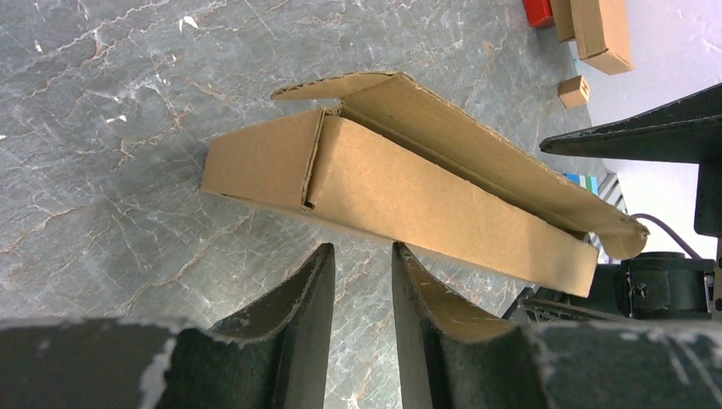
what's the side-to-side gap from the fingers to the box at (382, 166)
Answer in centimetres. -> Right 0.7 cm
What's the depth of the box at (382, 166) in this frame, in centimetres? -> 11.9 cm
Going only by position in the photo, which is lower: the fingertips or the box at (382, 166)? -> The fingertips
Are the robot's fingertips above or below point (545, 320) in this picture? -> Above
